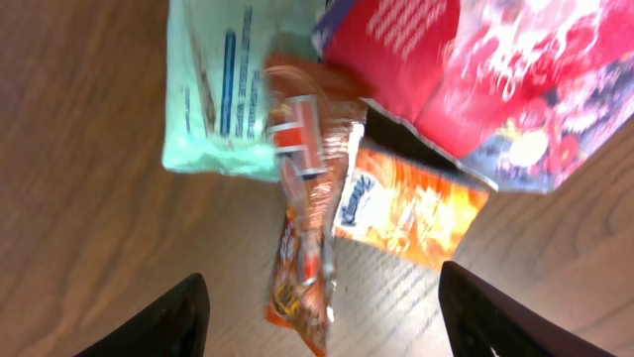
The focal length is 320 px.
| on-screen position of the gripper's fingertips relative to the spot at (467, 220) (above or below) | below |
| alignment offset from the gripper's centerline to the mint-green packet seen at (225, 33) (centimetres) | left 4.2, up 7.0 |
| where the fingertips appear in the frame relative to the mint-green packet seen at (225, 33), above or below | below |
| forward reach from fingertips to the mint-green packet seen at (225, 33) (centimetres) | 9.4 |
